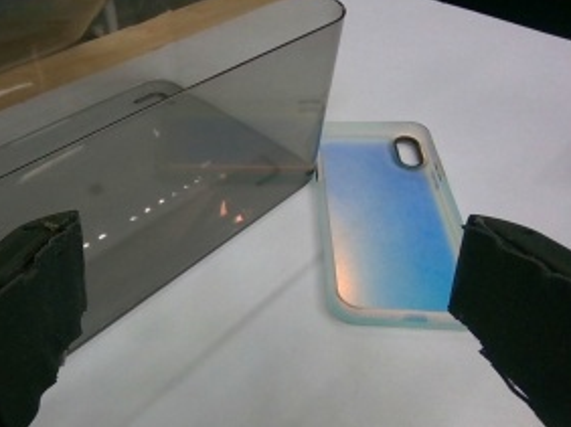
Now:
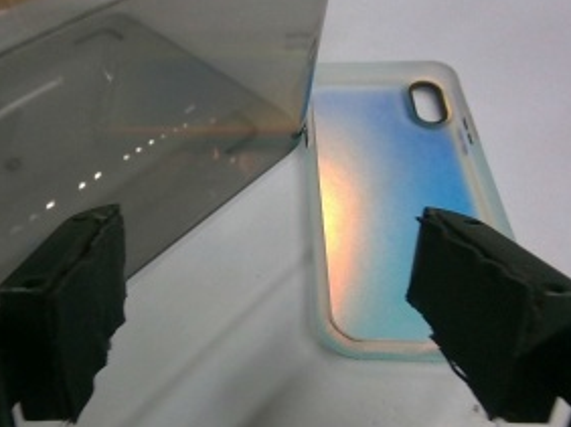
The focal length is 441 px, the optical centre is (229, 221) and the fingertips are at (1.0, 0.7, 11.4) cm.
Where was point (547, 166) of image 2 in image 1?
[499, 199]
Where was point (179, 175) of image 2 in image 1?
[221, 200]
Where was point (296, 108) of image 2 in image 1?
[309, 153]
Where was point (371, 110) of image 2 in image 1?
[366, 156]
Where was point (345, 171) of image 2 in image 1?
[346, 198]
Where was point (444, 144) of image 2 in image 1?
[421, 181]
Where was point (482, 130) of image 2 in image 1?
[449, 172]
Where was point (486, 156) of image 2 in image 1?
[452, 190]
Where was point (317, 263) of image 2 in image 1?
[327, 260]
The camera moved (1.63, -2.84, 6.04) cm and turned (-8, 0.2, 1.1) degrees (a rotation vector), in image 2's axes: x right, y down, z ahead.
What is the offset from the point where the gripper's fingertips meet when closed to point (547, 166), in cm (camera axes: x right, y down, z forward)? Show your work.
Same point in image 1: (499, 199)
Lens distortion: small
Without the rotation = (499, 199) rotated by (8, -0.2, -1.1) degrees = (501, 131)
Disparity in x = 501 - 547 = -46 px
Pixels from centre = 501 - 229 = 272 px
Depth = (focal length × move right - pixels from centre × move ahead) / disparity = (441 × 1.63 - 272 × 6.04) / (-46) = (718.83 - 1642.88) / (-46) = -924.05 / (-46) = 20.1 cm
Right of the camera ≈ 14.7 cm
Down from the camera ≈ -2.5 cm
Offset = (right, down, depth) - fingertips = (14.7, -2.5, 20.1) - (1.0, 0.7, 11.4) = (13.7, -3.2, 8.7) cm
Would closing now pinch that exact spot? no
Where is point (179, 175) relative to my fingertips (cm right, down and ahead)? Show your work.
Same point in image 1: (221, 200)
Lens distortion: small
Without the rotation = (221, 200) rotated by (8, -0.2, -1.1) degrees = (218, 138)
Disparity in x = 218 - 179 = 39 px
Pixels from centre = 218 - 229 = -11 px
Depth = (focal length × move right - pixels from centre × move ahead) / disparity = (441 × 1.63 - (-11) × 6.04) / 39 = (718.83 - (-66.44)) / 39 = 785.27 / 39 = 20.1 cm
Right of the camera = (x - centre x) × depth / focal length = (179 - 229) × 20.1 / 441 = -2.3 cm
Down from the camera = (y - centre y) × depth / focal length = (175 - 221) × 20.1 / 441 = -2.1 cm
Offset = (right, down, depth) - fingertips = (-2.3, -2.1, 20.1) - (1.0, 0.7, 11.4) = (-3.3, -2.8, 8.7) cm
Would closing now pinch that exact spot? no
